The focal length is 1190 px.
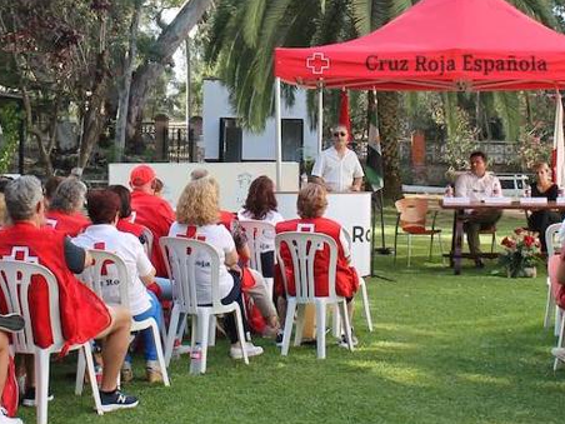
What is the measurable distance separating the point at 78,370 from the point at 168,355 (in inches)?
34.2

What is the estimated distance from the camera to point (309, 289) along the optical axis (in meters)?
7.98

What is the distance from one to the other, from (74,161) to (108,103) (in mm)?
2374

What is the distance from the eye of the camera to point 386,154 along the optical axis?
17.6 metres

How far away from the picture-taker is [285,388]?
704 centimetres

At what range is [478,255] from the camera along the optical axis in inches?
516

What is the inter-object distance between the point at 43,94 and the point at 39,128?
3.13 ft

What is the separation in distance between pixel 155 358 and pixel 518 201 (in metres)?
6.45

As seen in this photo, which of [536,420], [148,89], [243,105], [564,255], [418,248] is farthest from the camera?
[148,89]

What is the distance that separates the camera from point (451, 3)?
39.9 feet

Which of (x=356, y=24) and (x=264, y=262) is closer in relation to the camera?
(x=264, y=262)

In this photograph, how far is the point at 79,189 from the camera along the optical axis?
6780mm

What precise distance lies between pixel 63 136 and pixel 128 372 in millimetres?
19508

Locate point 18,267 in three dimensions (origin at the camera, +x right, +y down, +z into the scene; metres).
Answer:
(-1.32, 0.27, 5.91)

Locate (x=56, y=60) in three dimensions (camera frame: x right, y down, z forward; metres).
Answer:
(-3.65, -2.45, 19.00)

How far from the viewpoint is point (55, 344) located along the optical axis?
5995 mm

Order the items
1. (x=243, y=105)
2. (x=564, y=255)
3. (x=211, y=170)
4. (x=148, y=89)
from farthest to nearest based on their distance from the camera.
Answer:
(x=148, y=89) > (x=243, y=105) > (x=211, y=170) > (x=564, y=255)

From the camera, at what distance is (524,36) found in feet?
38.6

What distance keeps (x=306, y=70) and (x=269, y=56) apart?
22.4 feet

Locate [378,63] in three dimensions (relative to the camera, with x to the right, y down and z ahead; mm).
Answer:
(916, -1432, 11382)

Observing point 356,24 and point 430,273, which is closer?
point 430,273

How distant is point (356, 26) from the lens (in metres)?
16.9

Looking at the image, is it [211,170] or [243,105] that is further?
[243,105]
